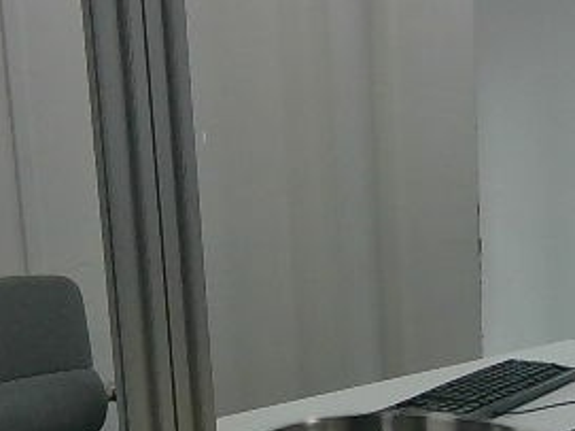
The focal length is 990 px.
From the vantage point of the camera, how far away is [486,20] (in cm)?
250.3

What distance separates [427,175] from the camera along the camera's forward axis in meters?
2.619

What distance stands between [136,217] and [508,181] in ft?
6.680

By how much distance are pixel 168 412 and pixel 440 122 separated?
2014 mm

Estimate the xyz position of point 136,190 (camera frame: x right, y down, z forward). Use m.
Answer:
(-0.096, -0.016, 0.641)

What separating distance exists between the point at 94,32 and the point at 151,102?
0.180 ft

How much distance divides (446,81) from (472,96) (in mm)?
90

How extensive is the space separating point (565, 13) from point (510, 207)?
547mm

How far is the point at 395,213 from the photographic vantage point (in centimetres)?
271.6

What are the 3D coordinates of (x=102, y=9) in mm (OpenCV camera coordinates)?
(-115, -127, 634)

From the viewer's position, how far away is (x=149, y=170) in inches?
25.38

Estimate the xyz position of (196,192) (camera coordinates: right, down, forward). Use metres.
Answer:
(-0.060, -0.015, 0.662)

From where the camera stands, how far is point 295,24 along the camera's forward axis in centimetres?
290.8

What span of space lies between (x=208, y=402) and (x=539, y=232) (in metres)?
2.101

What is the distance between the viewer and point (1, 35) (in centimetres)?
253.5

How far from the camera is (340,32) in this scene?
269.5 centimetres

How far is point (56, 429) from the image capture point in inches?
91.25

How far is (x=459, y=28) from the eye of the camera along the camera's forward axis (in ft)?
8.218
